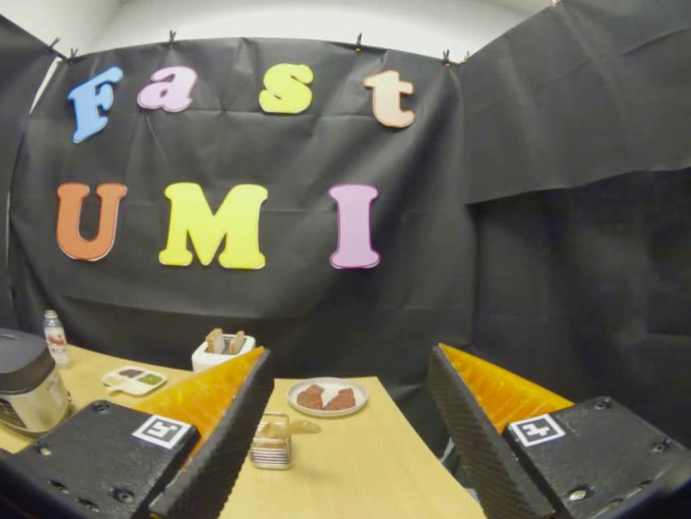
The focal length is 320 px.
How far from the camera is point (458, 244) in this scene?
1056 mm

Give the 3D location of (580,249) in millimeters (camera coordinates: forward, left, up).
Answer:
(643, -599, 11)

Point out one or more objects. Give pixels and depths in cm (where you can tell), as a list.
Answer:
- chopstick holder (271, 443): 41.6 cm
- wooden table (356, 488)

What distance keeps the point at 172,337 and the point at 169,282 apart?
207mm

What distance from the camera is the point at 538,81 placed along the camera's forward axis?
683mm

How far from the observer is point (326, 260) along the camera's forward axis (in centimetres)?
99.8

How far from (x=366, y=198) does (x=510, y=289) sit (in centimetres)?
57.8

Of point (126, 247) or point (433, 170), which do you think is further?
point (433, 170)

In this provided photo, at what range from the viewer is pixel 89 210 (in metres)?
0.799

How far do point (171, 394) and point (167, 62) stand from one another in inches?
52.51

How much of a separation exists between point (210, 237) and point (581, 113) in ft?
3.804

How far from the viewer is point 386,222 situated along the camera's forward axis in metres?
1.040

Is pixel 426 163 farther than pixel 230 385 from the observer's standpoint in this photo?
Yes

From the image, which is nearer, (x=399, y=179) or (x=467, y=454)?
(x=467, y=454)

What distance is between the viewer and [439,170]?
41.91 inches

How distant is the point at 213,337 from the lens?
0.666 m

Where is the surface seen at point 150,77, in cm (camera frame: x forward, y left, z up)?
(82.8, 75.1, 75.6)

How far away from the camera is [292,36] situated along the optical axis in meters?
0.965
